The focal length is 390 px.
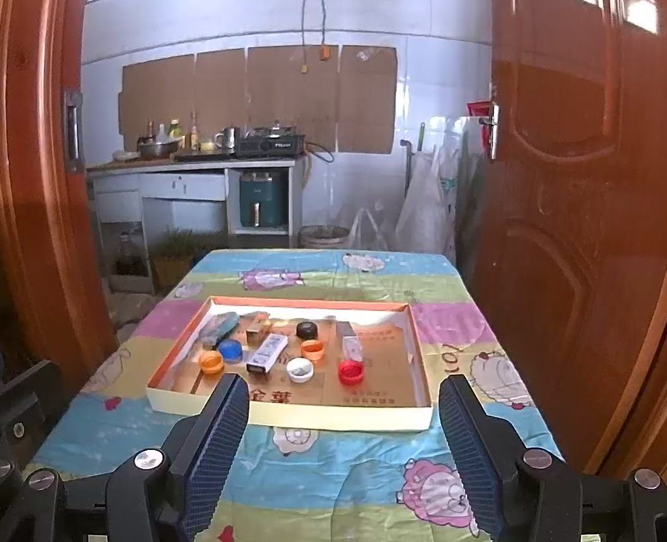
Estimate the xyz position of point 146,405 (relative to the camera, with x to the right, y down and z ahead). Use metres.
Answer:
(-0.211, 0.150, 0.387)

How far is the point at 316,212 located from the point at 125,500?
2341 millimetres

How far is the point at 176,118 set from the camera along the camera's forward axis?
222.3cm

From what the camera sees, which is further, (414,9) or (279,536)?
(414,9)

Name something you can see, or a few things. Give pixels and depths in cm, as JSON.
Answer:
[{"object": "white cap", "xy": [299, 369], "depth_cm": 45.5}, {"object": "black cap", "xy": [307, 330], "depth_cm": 52.9}, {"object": "small white box", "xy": [269, 353], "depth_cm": 46.5}, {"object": "shallow cardboard tray", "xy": [421, 372], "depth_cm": 42.6}, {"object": "kitchen counter", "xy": [202, 162], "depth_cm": 179.2}, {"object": "orange cap", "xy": [212, 362], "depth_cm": 45.1}]

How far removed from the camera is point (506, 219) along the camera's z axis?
104.6 cm

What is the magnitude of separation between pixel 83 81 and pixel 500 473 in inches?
121.93

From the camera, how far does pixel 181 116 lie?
7.279 feet

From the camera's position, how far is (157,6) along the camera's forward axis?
196.5 centimetres

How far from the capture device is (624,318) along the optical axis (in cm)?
53.1

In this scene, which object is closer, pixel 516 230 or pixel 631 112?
pixel 631 112

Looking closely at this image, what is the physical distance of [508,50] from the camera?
0.935 metres

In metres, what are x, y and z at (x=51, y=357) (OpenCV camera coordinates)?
(-0.331, 0.098, 0.363)

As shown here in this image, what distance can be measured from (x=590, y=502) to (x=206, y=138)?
2.518m

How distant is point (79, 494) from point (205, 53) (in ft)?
8.425

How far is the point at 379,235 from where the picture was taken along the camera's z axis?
164.2cm

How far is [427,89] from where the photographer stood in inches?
83.68

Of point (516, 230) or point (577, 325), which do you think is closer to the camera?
point (577, 325)
